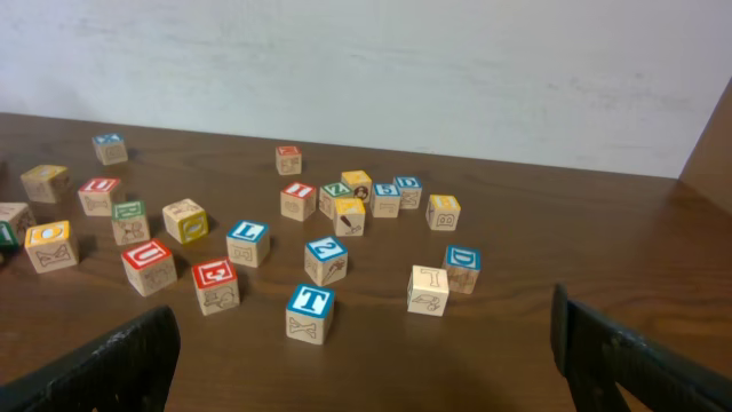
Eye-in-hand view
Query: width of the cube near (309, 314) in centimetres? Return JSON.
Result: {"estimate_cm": 3.4}
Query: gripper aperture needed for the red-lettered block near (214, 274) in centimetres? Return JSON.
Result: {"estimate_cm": 3.1}
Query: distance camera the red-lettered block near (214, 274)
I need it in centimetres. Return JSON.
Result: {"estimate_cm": 29.8}
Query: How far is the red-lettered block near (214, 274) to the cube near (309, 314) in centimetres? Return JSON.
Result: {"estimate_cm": 8.7}
